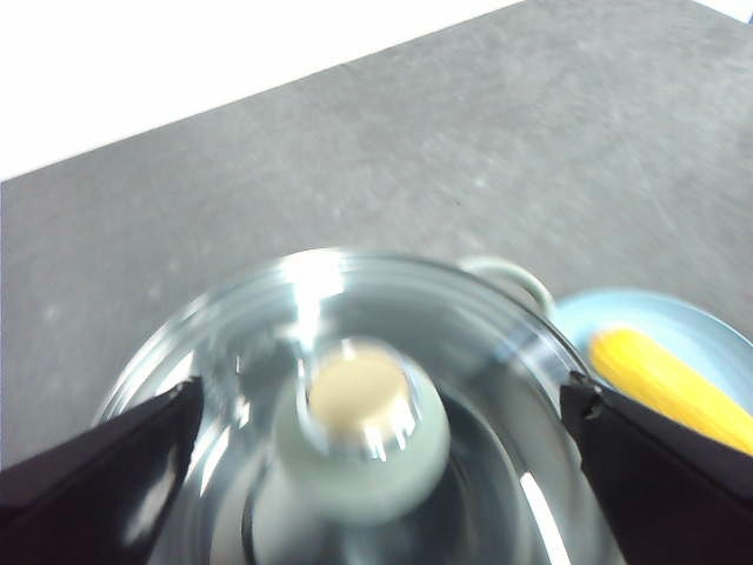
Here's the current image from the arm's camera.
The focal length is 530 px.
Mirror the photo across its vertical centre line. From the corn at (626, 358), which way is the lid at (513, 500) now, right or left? right
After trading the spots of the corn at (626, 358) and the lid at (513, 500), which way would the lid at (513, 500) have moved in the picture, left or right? right
